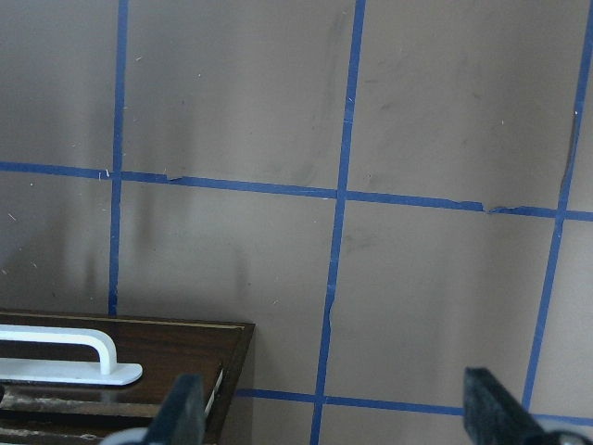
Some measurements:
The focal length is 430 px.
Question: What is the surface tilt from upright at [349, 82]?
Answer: 90 deg.

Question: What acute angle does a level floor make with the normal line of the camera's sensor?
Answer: 82 deg.

